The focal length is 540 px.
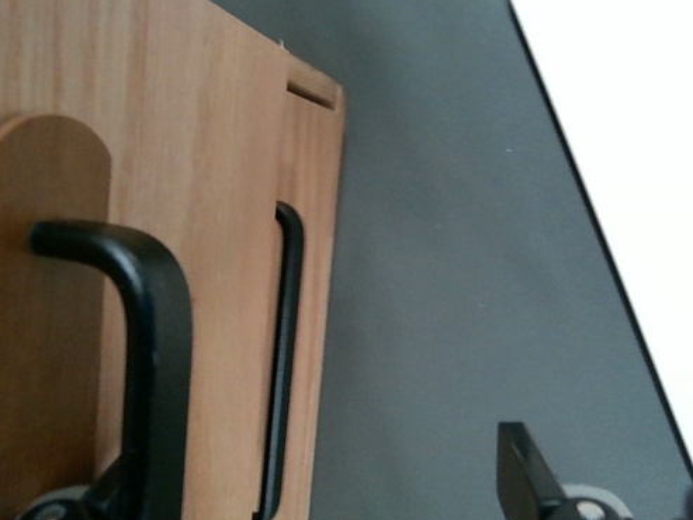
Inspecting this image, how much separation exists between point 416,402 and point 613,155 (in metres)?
0.206

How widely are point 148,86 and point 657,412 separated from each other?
1.084 feet

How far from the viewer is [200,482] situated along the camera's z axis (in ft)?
0.681

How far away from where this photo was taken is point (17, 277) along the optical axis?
0.115m

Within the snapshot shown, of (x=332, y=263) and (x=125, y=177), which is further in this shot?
(x=332, y=263)

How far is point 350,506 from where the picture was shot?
40.6cm

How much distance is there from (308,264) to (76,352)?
219 mm

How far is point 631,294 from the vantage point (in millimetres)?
320

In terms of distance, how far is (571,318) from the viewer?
336 millimetres

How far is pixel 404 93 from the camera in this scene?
361mm

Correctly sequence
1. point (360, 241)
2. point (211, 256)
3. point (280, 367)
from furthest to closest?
point (360, 241) → point (280, 367) → point (211, 256)

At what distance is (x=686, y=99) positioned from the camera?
30.0 cm

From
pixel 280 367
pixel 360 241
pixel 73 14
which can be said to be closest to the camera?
pixel 73 14

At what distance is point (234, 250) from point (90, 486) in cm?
10.9

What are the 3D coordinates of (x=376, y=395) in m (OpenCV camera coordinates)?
(0.021, 0.097, 0.390)

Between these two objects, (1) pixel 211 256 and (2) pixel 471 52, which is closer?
(1) pixel 211 256

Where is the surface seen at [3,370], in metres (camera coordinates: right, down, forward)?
(-0.071, 0.023, 0.114)

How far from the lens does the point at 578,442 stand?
1.121 feet

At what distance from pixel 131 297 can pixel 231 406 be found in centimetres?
13.1

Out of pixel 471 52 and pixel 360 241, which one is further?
pixel 360 241

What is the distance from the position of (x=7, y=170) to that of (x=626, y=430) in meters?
0.350

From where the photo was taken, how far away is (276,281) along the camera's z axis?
25.2 cm

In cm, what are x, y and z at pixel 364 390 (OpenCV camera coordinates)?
(1.4, 9.4, 39.3)
